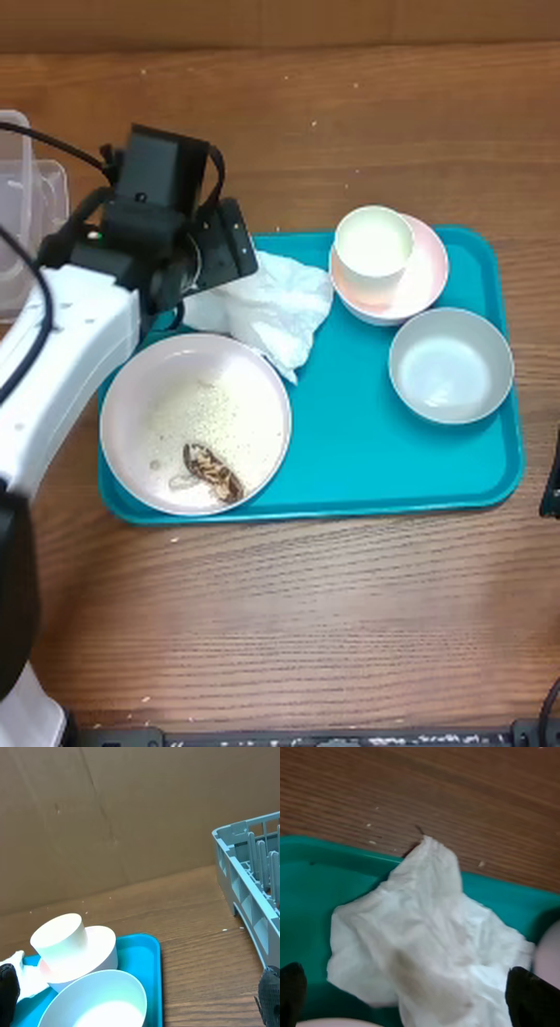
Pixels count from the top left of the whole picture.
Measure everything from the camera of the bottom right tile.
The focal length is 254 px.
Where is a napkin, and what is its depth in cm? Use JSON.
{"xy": [422, 941], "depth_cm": 17.5}
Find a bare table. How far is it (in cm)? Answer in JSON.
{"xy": [509, 800], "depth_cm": 23.4}
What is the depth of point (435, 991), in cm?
16.9
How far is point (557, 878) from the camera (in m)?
0.241
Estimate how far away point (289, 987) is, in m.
0.083
